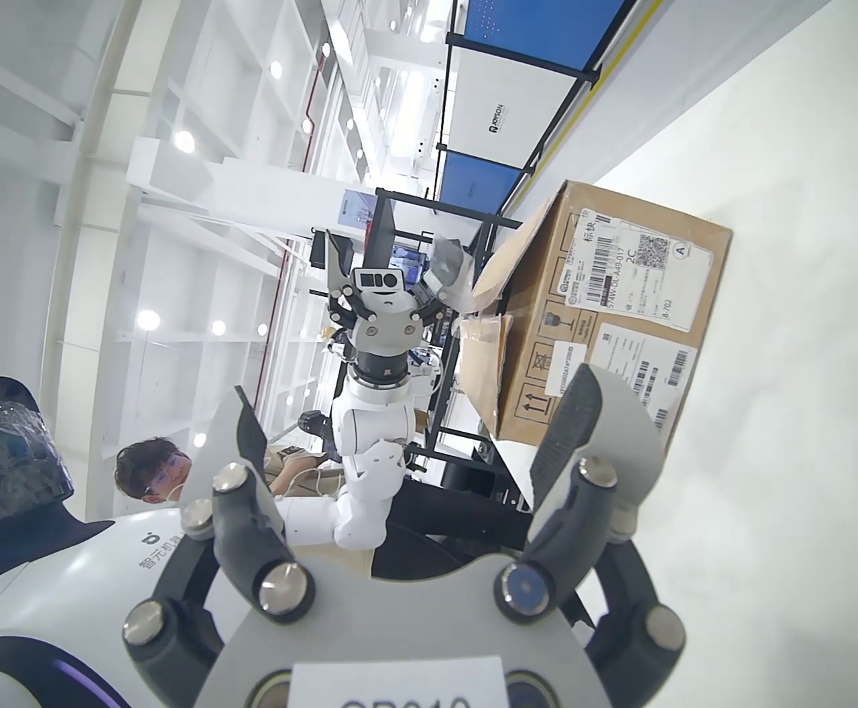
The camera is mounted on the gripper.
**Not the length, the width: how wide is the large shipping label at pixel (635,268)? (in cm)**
8.2 centimetres.

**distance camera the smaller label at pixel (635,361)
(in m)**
0.298 metres.

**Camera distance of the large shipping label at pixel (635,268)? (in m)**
0.291 metres.

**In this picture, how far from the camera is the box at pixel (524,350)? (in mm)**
301 millimetres.

